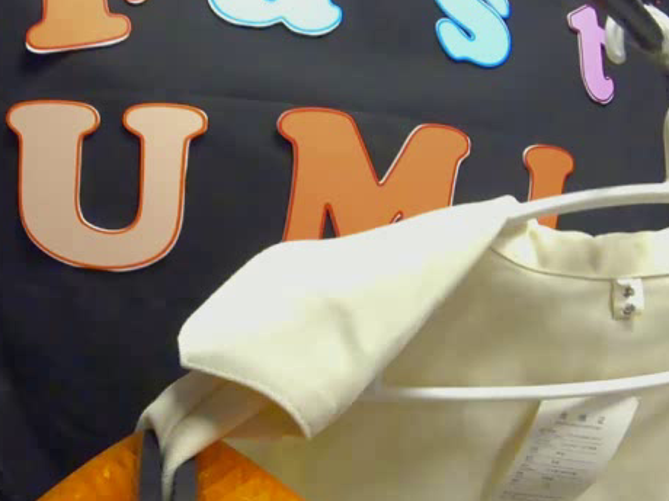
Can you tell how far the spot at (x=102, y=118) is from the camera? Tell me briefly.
The range from the camera to the spot at (x=102, y=118) is 0.699 m.
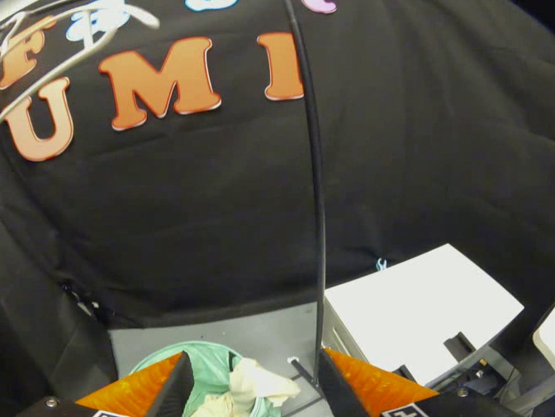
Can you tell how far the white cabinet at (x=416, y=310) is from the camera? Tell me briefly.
The range from the camera to the white cabinet at (x=416, y=310) is 0.583 m.
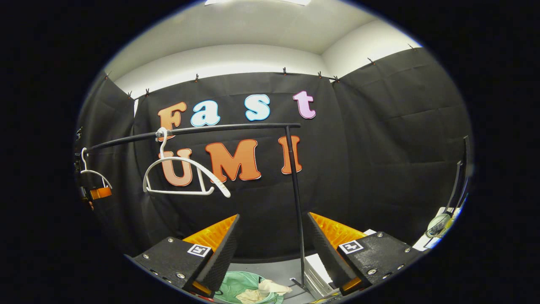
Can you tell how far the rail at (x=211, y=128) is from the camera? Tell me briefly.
The range from the camera to the rail at (x=211, y=128) is 0.385 m.
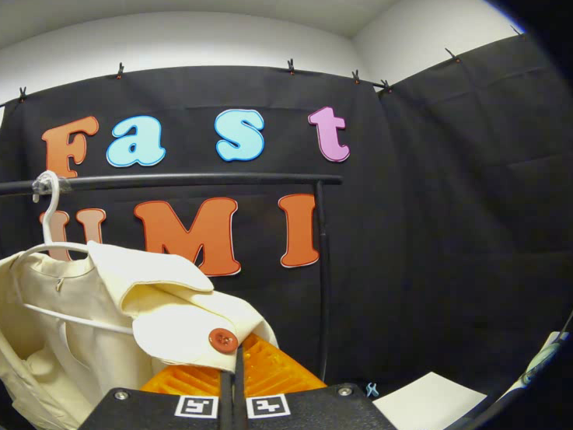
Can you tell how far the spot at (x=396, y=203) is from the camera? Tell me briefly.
The range from the camera to the spot at (x=396, y=203) is 1.278 m.
